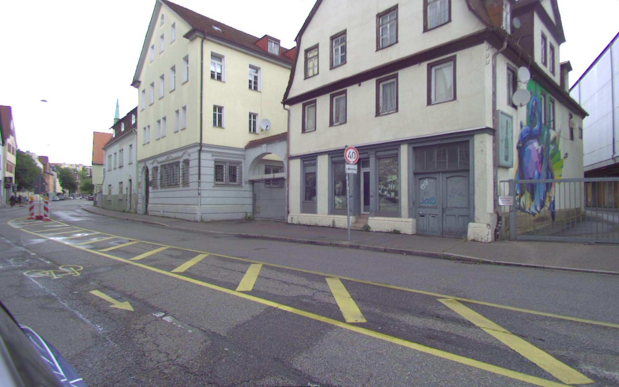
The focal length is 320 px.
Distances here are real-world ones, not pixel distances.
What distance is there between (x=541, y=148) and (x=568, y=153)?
4442 mm

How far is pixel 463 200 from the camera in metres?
11.2

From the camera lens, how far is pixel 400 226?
12.6 meters

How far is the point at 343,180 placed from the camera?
15.1 meters

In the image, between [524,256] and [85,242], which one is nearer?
[524,256]

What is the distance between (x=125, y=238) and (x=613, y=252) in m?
15.2

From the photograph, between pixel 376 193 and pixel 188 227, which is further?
pixel 188 227

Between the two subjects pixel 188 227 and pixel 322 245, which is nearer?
pixel 322 245

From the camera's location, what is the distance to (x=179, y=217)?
20542mm

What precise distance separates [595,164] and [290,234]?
40.8m

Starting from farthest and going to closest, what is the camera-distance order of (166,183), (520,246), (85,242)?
(166,183) → (85,242) → (520,246)

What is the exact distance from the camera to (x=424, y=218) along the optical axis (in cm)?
1223

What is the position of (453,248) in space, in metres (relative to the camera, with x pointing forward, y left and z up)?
(9.39, -4.35, -1.59)

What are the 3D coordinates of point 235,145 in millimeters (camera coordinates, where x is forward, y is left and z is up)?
(20495, 4424, 2914)

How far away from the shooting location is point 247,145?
20.9 metres

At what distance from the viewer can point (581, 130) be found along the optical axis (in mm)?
20403

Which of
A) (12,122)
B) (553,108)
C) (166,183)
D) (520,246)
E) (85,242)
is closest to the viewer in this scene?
(520,246)

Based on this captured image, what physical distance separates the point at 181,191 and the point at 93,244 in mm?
10630

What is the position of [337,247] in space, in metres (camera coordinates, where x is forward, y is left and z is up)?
(10.58, -1.08, -1.76)

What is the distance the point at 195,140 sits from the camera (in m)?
18.9

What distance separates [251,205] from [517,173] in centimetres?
1466

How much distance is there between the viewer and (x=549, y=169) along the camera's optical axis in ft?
49.9

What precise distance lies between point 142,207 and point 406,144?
2282cm
